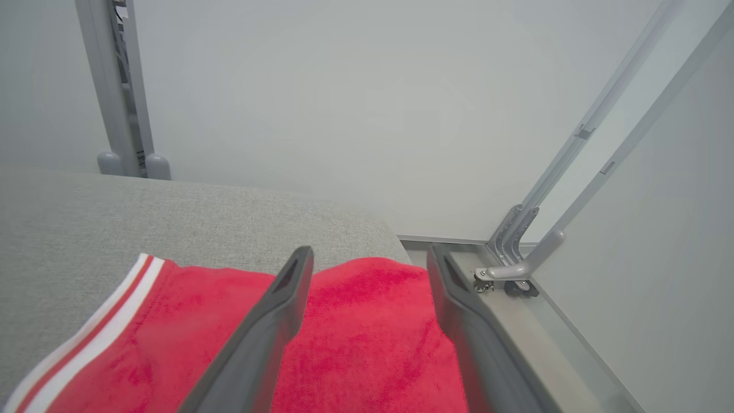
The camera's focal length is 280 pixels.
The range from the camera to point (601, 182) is 23.6 in.
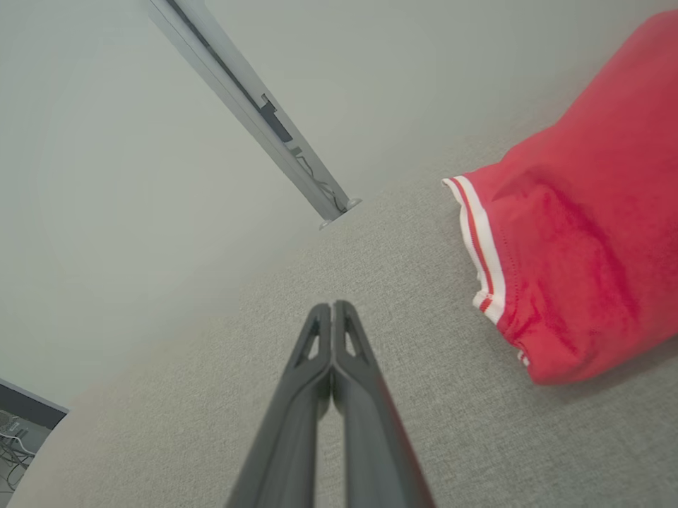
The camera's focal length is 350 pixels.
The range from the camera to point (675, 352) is 5.9 in.
